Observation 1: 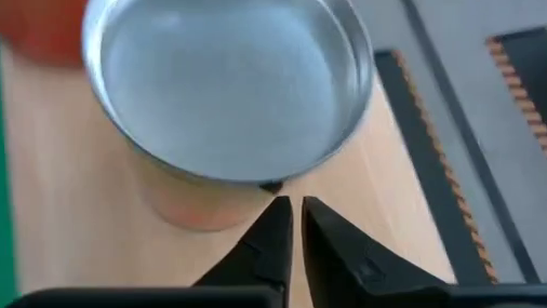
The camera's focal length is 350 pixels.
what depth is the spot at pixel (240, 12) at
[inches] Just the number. 4.9
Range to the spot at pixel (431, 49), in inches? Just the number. 62.6
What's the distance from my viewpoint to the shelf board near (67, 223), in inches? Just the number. 5.8
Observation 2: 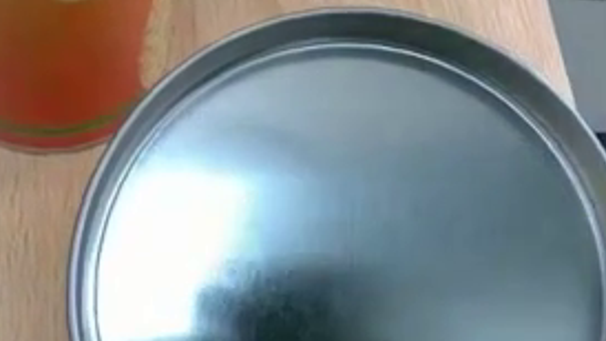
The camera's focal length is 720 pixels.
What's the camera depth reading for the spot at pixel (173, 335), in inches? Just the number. 3.0
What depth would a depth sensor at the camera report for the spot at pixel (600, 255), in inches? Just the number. 3.3
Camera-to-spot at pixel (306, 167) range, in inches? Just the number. 3.3
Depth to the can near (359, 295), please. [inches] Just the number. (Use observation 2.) 3.2
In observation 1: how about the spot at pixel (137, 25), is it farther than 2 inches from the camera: Yes
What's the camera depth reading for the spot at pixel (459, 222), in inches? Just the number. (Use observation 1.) 52.3
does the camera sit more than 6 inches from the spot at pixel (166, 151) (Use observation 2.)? No
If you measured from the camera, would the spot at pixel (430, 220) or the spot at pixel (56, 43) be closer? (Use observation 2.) spot at pixel (430, 220)
